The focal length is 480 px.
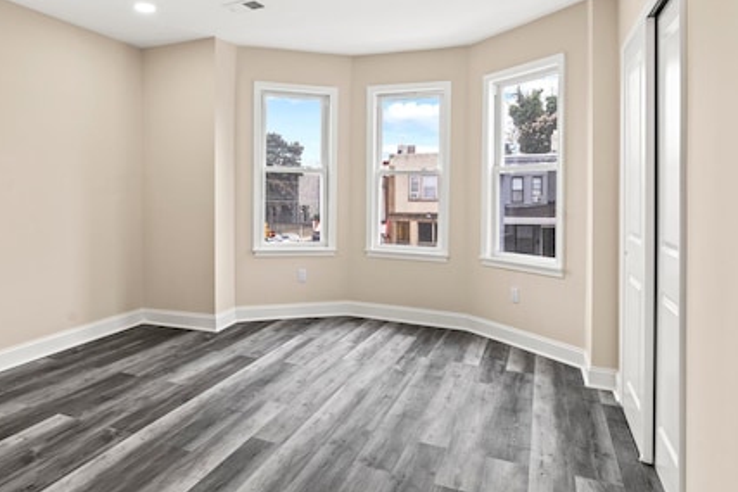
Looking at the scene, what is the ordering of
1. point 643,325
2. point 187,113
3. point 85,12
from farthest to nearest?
point 187,113, point 85,12, point 643,325

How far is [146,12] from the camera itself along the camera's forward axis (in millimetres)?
3606

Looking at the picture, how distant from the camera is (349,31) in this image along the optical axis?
164 inches

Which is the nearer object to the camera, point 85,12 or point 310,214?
point 85,12

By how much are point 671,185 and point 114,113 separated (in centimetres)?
436

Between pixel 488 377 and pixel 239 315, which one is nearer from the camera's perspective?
pixel 488 377

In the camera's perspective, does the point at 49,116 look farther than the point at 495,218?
No

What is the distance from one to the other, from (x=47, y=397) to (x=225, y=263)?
1.96 metres

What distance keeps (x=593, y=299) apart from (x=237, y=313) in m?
3.18

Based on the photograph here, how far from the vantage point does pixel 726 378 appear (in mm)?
1542

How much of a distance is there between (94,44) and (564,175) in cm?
421

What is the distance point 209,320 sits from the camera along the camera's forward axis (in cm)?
457

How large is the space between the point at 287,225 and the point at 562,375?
2837 millimetres

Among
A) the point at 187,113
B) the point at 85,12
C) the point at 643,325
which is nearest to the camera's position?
the point at 643,325

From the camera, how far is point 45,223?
372 centimetres

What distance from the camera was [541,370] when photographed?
386cm

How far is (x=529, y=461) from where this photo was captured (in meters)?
2.58

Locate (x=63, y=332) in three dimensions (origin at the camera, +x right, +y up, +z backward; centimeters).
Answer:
(-261, -73, -394)

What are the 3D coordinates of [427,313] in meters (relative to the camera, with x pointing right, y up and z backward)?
(0.56, -0.65, -5.03)

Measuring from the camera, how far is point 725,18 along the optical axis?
146cm

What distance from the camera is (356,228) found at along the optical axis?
517 cm

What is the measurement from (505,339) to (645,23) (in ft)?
9.35

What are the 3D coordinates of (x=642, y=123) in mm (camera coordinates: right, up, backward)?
(1363, 634, -2554)
